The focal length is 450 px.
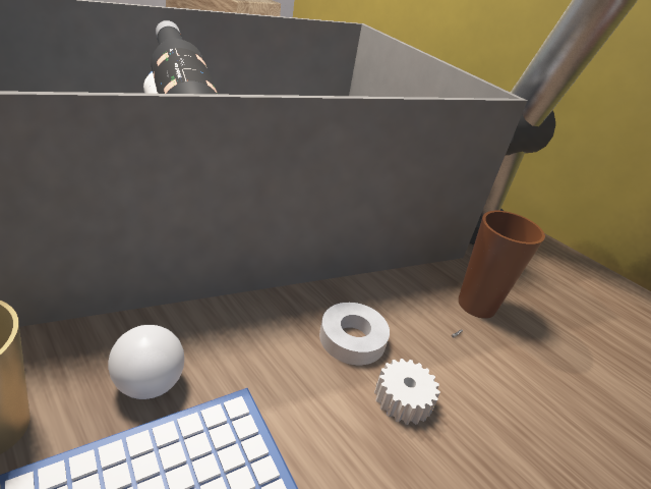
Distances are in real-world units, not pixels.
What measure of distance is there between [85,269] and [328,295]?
254 mm

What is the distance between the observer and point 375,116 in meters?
0.44

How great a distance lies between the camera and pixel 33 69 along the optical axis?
2.080ft

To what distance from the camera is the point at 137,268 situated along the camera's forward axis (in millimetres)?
434

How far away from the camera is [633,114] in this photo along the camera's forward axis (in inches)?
24.90

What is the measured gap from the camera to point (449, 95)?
2.020ft

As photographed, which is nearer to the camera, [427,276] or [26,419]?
[26,419]

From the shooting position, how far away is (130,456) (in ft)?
1.05

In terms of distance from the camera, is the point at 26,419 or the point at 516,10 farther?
the point at 516,10

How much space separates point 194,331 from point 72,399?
4.73 inches

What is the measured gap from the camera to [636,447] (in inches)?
16.56

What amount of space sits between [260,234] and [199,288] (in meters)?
0.09

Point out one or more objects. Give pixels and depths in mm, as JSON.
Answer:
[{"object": "cup", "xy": [497, 261], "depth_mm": 484}, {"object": "ball", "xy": [145, 362], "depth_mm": 346}, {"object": "gear", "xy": [407, 391], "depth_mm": 401}]

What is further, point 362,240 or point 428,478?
point 362,240

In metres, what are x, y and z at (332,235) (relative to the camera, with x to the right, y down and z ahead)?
(0.007, -0.010, 0.512)

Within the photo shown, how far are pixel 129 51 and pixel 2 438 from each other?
1.839 feet

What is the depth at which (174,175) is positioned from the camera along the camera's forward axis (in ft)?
1.29

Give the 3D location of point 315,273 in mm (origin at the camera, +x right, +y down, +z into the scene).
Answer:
(-12, 34, 536)
